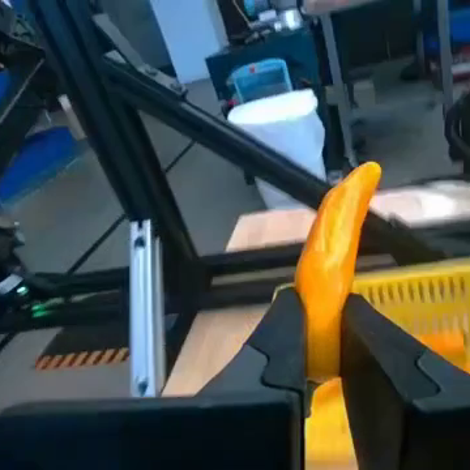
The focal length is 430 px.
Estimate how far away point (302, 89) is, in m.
2.230
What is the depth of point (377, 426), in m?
0.071
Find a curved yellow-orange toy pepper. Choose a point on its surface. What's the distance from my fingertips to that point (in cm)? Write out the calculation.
Where the fingertips would meet: pixel (330, 310), depth ≈ 10.9 cm
Curved yellow-orange toy pepper: pixel (325, 274), depth ≈ 9.9 cm
Ahead = object depth - fingertip depth = 9.9 - 10.9 = -1.0 cm
Right of the fingertips ≈ -0.2 cm
Down from the fingertips ≈ -1.0 cm
Total distance = √(ahead² + right² + down²) = √((-1.0)² + (-0.2)² + (-1.0)²) = 1.4 cm
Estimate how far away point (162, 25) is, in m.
4.741
